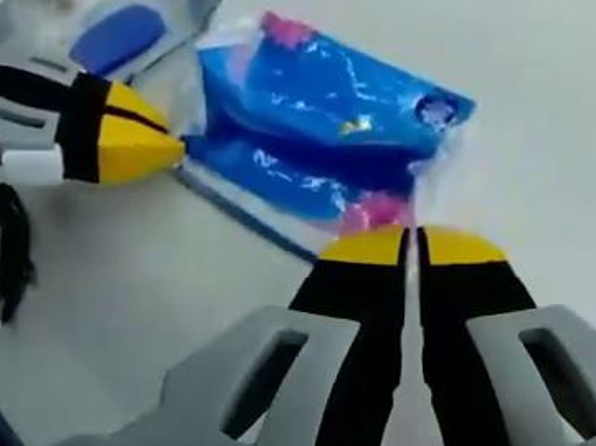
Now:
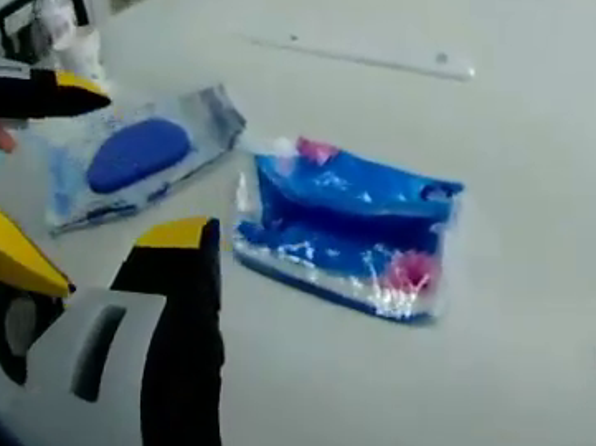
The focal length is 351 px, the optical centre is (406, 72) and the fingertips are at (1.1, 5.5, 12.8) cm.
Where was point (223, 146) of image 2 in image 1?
[197, 26]
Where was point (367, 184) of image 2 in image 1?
[340, 92]
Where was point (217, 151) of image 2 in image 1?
[190, 32]
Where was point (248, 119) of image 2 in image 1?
out of view
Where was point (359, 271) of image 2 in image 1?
[312, 211]
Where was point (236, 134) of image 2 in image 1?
[211, 12]
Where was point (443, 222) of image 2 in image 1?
[426, 159]
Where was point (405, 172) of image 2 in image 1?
[399, 71]
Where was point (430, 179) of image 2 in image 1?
[431, 85]
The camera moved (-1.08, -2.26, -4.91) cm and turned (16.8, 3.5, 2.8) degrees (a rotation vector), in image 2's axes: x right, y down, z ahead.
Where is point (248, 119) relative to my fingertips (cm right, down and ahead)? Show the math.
Same point in image 1: out of view, so can't triangulate
Estimated depth ≈ 30.2 cm
Right of the camera ≈ -14.8 cm
Down from the camera ≈ 4.4 cm
Offset = (right, down, depth) - fingertips = (-14.8, 4.4, 30.2) - (1.1, 5.5, 12.8) = (-15.9, -1.1, 17.4) cm
Would closing now pinch that exact spot? no
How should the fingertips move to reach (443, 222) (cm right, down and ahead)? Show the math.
Same point in image 1: (426, 159)
Lens distortion: too large to triangulate
Estimated depth ≈ 18.1 cm
Right of the camera ≈ 2.0 cm
Down from the camera ≈ 8.3 cm
Offset = (right, down, depth) - fingertips = (2.0, 8.3, 18.1) - (1.1, 5.5, 12.8) = (0.9, 2.8, 5.3) cm
Would closing now pinch that exact spot? no
